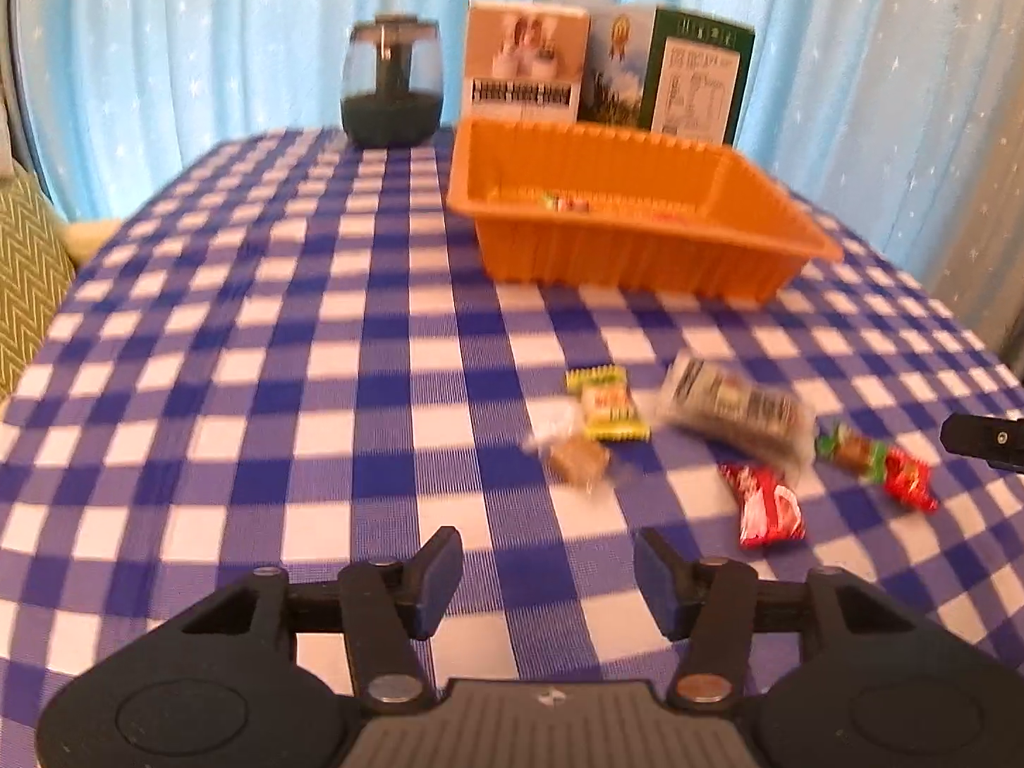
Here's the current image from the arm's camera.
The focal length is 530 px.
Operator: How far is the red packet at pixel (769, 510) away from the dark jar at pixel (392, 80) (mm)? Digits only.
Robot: 607
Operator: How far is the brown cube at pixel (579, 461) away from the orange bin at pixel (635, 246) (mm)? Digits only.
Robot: 163
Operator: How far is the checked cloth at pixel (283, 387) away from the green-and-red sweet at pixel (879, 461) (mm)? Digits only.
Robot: 320
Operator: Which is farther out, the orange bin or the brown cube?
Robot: orange bin
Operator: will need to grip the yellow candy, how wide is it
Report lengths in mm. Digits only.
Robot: 28
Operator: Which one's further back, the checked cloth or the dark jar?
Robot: dark jar
